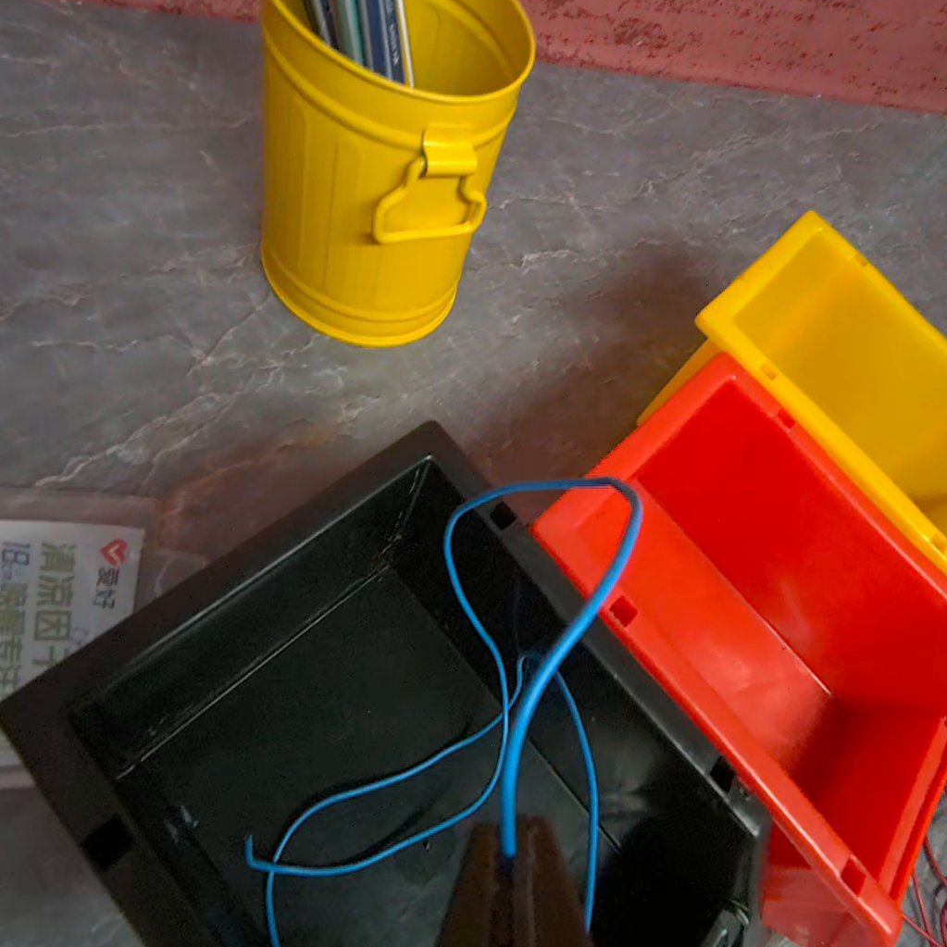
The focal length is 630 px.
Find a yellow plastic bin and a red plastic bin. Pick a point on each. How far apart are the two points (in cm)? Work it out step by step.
Yellow plastic bin: pixel (380, 152), depth ≈ 20.4 cm
Red plastic bin: pixel (780, 607), depth ≈ 28.1 cm
Gap in the image plane ≈ 22.4 cm
Depth gap = 28.1 - 20.4 = 7.7 cm
Total distance = sqrt(gap in the image plane^2 + depth gap^2) = sqrt(22.4^2 + 7.7^2) = 23.7 cm
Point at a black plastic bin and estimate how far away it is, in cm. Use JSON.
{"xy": [305, 669], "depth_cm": 21.5}
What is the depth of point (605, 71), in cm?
45.3
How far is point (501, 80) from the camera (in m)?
0.238
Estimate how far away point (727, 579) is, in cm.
29.4
